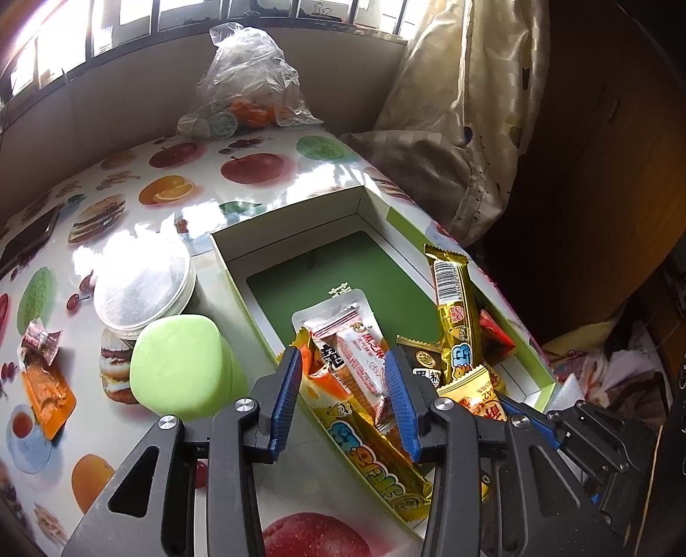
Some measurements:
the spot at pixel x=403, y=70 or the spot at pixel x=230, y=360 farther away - The spot at pixel x=403, y=70
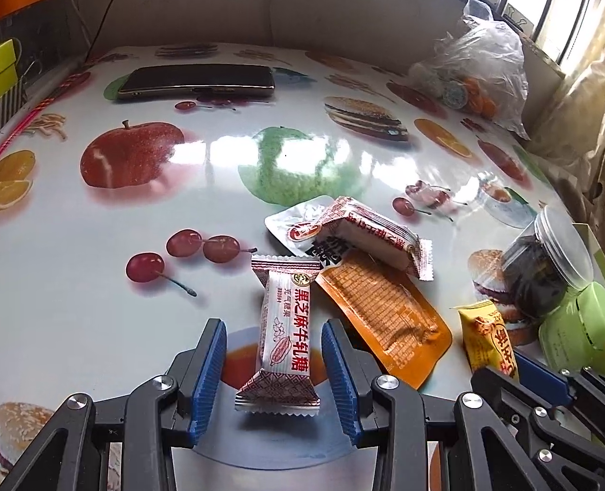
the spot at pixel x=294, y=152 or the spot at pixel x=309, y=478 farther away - The spot at pixel x=294, y=152
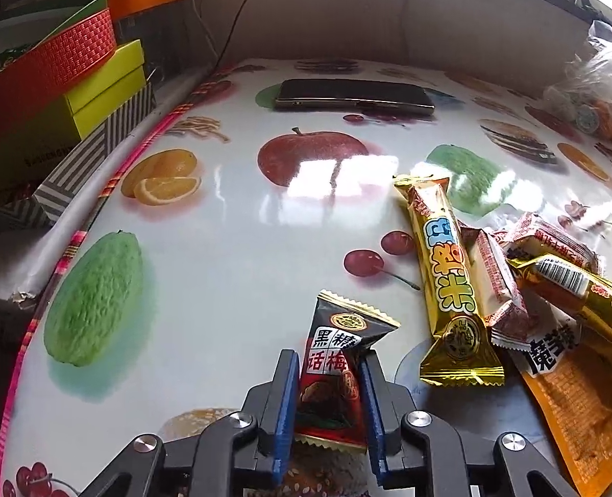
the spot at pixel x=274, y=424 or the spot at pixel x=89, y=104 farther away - The spot at pixel x=89, y=104
